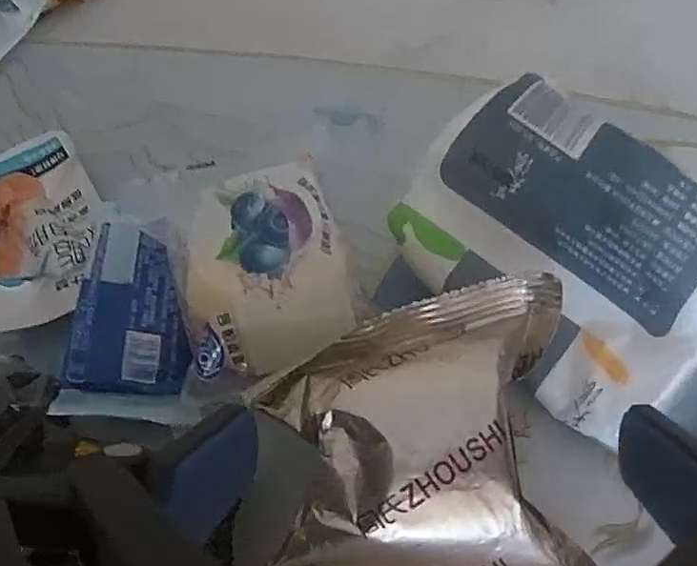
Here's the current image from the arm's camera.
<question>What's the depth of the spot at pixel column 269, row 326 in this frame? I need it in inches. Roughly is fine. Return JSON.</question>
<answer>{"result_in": 8}</answer>
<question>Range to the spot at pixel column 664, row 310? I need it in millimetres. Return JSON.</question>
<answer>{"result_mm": 189}</answer>
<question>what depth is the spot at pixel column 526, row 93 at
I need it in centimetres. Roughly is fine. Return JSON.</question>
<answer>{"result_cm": 22}</answer>
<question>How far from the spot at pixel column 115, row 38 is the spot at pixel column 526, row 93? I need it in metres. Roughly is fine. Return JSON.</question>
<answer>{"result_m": 0.29}</answer>
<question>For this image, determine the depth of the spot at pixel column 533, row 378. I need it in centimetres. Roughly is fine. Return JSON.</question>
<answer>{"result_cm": 22}</answer>
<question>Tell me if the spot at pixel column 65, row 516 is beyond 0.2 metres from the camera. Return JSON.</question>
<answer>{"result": false}</answer>
